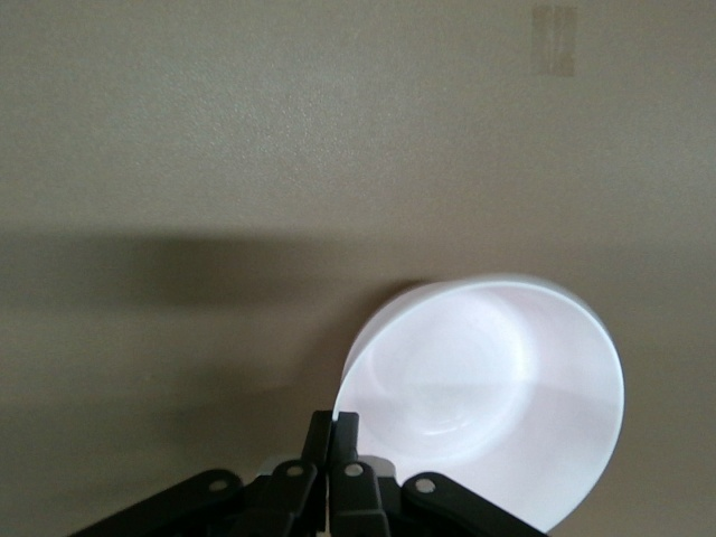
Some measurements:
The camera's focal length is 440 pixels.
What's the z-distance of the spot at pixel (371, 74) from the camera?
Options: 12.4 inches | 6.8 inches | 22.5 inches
6.8 inches
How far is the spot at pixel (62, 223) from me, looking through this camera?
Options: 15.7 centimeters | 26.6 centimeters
15.7 centimeters
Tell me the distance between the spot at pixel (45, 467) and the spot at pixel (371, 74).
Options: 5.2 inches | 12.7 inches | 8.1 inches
8.1 inches
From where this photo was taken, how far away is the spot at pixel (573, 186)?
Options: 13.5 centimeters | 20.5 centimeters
20.5 centimeters
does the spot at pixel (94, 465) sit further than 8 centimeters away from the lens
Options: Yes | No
Yes
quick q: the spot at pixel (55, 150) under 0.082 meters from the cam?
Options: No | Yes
No
